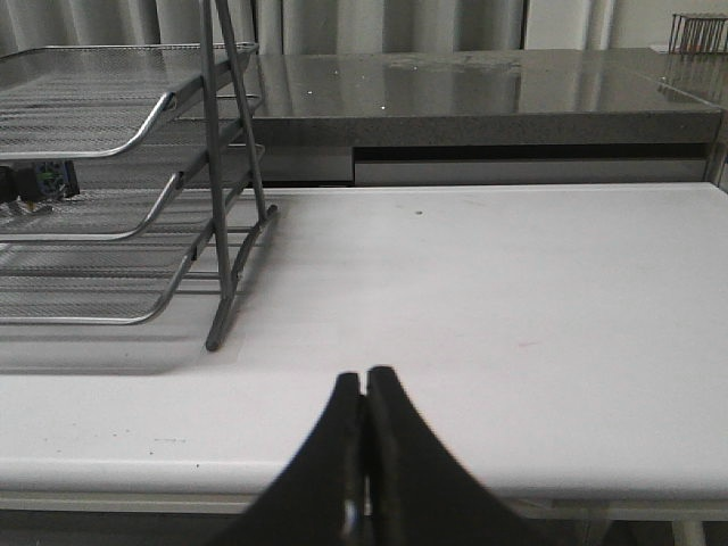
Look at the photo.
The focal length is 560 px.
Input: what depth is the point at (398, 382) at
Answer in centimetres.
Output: 10.5
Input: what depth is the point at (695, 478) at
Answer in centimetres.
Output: 32.5
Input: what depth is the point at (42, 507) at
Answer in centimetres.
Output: 34.7
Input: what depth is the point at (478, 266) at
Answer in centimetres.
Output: 54.9
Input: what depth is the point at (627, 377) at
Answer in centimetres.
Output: 40.0
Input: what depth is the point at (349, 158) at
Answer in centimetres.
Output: 73.3
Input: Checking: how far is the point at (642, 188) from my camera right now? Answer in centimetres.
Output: 71.9
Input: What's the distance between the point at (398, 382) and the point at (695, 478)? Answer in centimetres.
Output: 30.6
